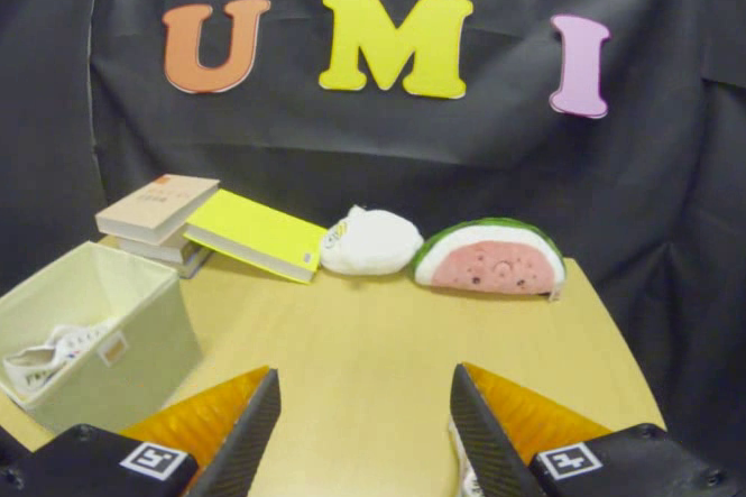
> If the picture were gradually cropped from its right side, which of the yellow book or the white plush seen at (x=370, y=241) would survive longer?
the yellow book
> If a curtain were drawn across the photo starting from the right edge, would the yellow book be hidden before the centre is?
no
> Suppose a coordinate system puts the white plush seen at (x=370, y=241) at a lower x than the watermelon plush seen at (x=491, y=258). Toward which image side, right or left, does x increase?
right
